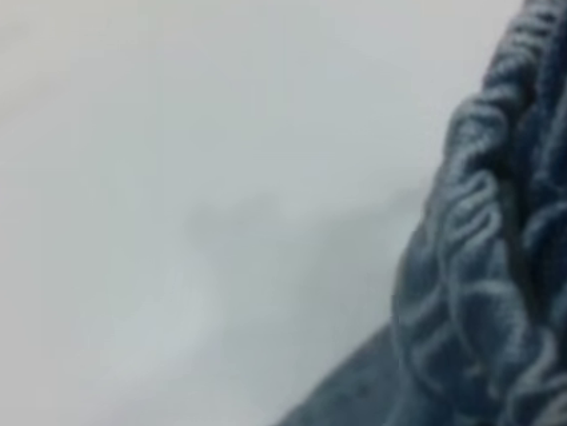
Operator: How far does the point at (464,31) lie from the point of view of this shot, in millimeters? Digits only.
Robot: 353
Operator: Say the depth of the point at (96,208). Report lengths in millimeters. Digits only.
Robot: 395
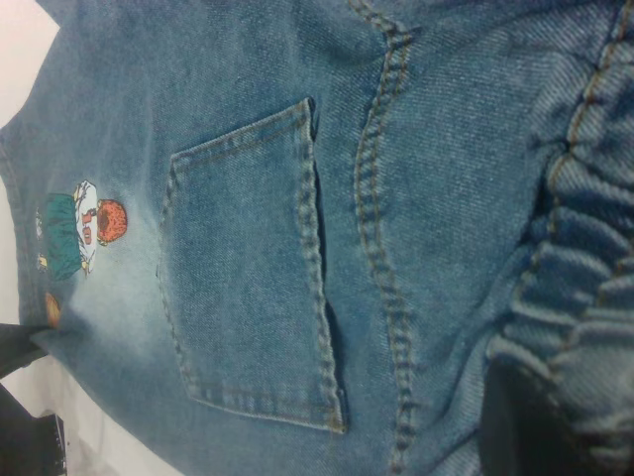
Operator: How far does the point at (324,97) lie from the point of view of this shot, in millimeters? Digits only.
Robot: 193
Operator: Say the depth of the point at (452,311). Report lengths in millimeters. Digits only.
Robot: 162
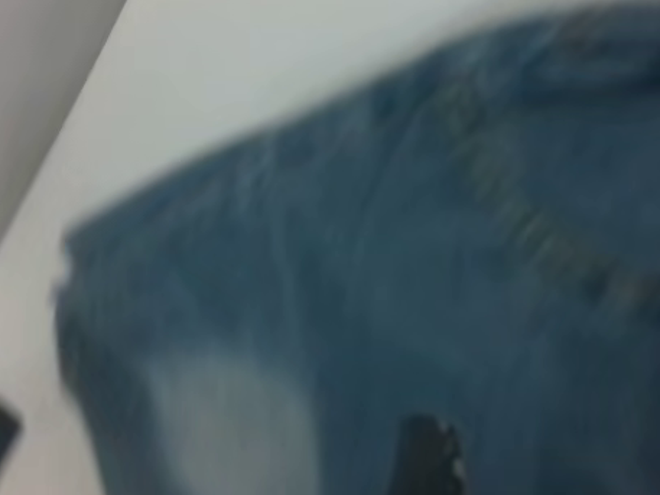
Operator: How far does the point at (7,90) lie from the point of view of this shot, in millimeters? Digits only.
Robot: 515
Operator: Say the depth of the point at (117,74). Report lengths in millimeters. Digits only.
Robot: 423
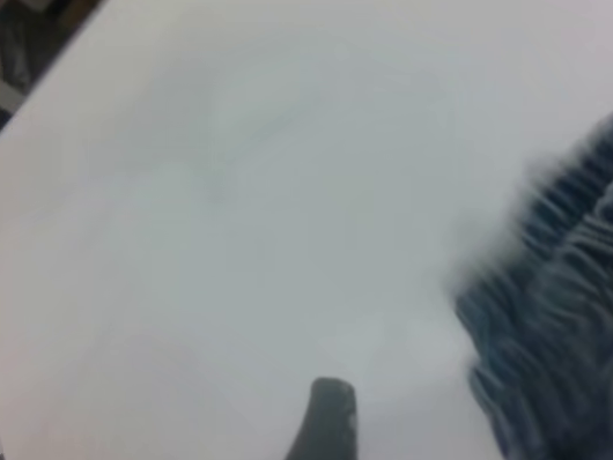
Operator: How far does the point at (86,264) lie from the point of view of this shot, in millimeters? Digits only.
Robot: 479
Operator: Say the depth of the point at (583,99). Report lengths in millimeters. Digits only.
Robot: 301
